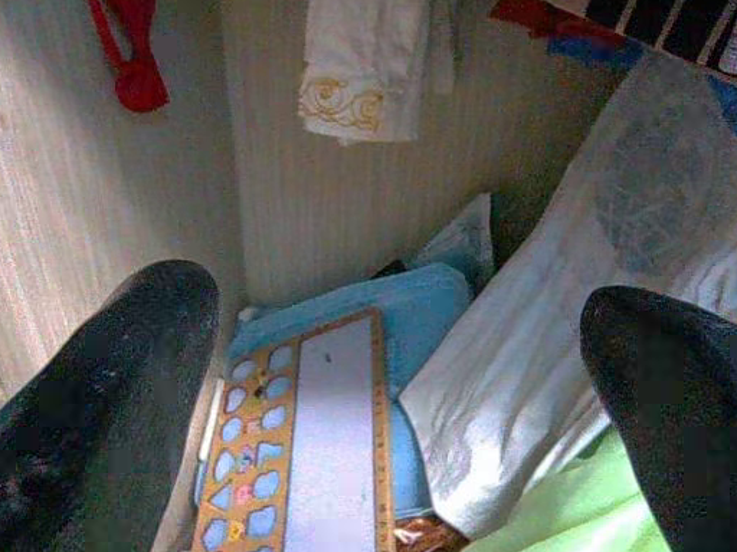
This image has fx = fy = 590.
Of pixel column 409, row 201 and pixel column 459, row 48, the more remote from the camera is pixel column 409, row 201.
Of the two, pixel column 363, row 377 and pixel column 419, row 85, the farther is pixel column 363, row 377.
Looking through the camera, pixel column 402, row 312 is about 0.603 m away.
